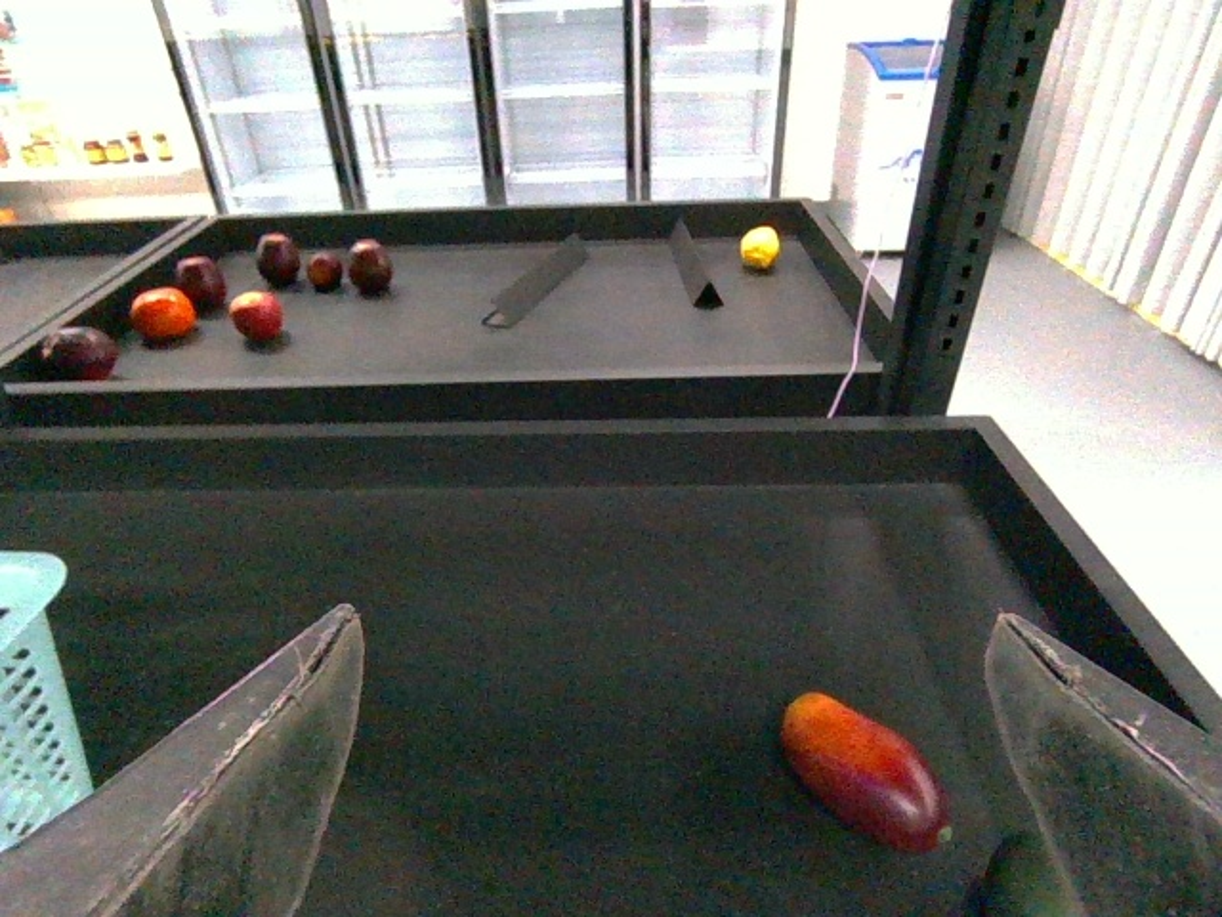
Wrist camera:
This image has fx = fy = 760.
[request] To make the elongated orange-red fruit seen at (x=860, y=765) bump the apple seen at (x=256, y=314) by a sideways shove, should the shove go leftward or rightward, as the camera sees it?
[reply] leftward
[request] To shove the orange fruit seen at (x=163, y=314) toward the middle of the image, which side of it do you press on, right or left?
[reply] left
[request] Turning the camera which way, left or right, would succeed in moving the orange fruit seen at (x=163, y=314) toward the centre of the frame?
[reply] left
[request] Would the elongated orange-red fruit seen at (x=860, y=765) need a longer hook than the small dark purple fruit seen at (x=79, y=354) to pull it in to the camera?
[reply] no
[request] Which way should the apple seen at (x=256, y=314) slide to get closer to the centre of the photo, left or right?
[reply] right
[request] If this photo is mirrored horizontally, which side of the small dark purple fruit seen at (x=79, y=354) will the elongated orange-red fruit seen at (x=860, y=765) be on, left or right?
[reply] left
